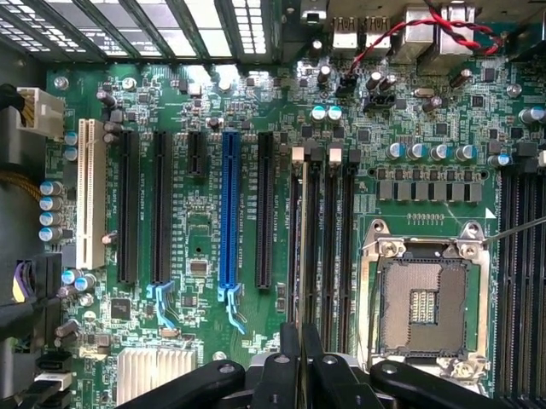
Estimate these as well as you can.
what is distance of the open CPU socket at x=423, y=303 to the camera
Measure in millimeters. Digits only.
198
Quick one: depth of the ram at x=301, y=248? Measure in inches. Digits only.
7.8
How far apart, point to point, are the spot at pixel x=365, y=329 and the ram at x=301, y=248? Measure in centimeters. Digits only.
6.2
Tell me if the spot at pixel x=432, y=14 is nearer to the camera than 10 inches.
yes
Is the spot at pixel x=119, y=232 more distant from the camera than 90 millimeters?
yes
